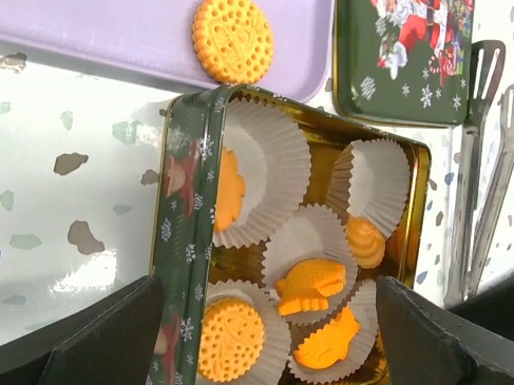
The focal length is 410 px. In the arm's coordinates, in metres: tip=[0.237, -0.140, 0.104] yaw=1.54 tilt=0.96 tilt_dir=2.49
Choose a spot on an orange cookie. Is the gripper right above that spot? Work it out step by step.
Orange cookie: at (233, 41)
Going straight down, the gripper lands at: (208, 262)
Error right in the image ≈ 0.036 m
Error up in the image ≈ 0.108 m
Image right, in the arm's axes = (cos(yaw), sin(yaw)) = (cos(1.54), sin(1.54)) = (0.031, 1.000)
Image up, in the arm's axes = (-sin(yaw), cos(yaw)) = (-1.000, 0.031)
Move = error right × image right + error up × image up = 0.036 × (0.031, 1.000) + 0.108 × (-1.000, 0.031) = (-0.107, 0.039) m
Goal = tip + move = (0.237, -0.140) + (-0.107, 0.039) = (0.130, -0.101) m
Length of the move = √((-0.107)² + 0.039²) = 0.114 m
Lined up (within 0.02 m)? 0.114 ≥ 0.02, so no
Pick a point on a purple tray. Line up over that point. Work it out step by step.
Purple tray: at (122, 13)
Going straight down, the gripper lands at: (208, 262)
Error right in the image ≈ -0.018 m
Error up in the image ≈ 0.112 m
Image right, in the arm's axes = (cos(yaw), sin(yaw)) = (cos(1.54), sin(1.54)) = (0.031, 1.000)
Image up, in the arm's axes = (-sin(yaw), cos(yaw)) = (-1.000, 0.031)
Move = error right × image right + error up × image up = -0.018 × (0.031, 1.000) + 0.112 × (-1.000, 0.031) = (-0.113, -0.015) m
Goal = tip + move = (0.237, -0.140) + (-0.113, -0.015) = (0.124, -0.155) m
Length of the move = √((-0.113)² + (-0.015)²) = 0.114 m
Lined up before moving (within 0.02 m)? 0.114 ≥ 0.02, so no
